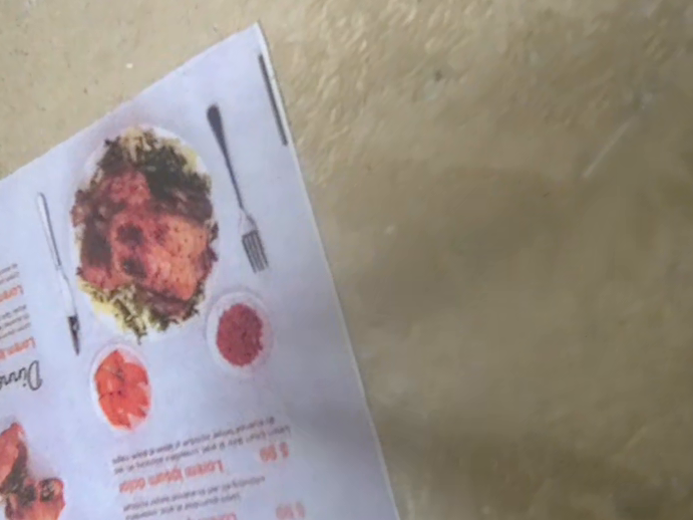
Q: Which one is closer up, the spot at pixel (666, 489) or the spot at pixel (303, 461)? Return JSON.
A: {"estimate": "spot at pixel (666, 489)"}
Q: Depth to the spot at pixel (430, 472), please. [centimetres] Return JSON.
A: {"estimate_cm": 11.7}
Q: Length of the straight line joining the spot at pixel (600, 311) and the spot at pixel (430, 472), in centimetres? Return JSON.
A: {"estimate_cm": 3.8}
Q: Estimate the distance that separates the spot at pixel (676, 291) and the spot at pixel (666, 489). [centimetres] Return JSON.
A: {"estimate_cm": 2.7}
